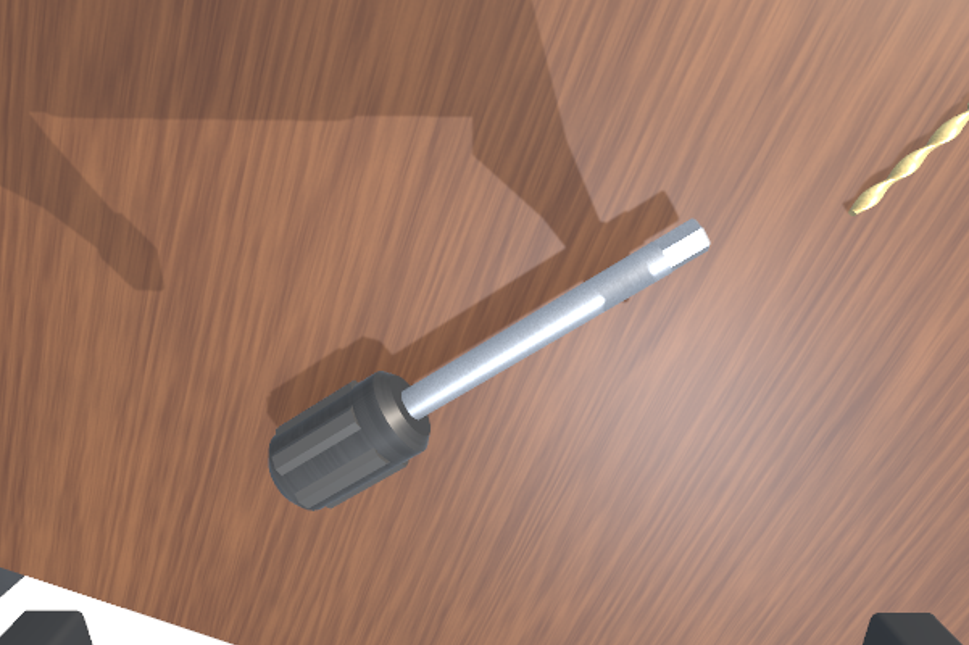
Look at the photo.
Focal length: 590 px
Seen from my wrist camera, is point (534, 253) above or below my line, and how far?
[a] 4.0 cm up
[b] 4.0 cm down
[a] 4.0 cm up
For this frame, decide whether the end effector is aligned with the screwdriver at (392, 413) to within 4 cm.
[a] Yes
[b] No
[a] Yes
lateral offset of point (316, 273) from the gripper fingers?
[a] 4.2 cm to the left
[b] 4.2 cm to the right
[a] 4.2 cm to the left
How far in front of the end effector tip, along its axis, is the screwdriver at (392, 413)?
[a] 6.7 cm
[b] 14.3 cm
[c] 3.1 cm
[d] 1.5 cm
[a] 6.7 cm
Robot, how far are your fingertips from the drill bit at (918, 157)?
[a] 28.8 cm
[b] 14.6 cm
[b] 14.6 cm
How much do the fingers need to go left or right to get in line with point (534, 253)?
1.6 cm to the right
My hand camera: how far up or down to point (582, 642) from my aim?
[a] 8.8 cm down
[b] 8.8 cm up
[a] 8.8 cm down
